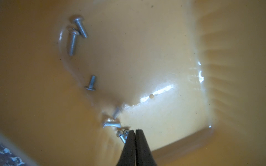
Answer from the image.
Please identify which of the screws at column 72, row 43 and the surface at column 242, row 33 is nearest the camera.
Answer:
surface at column 242, row 33
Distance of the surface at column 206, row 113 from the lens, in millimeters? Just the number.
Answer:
134
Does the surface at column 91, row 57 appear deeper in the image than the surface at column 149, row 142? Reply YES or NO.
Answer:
NO
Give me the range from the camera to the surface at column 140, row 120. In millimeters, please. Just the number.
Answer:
129
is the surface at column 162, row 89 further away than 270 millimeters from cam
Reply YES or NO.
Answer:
NO
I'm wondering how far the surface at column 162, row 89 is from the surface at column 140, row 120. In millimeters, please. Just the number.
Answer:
51
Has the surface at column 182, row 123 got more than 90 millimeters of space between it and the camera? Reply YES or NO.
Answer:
YES
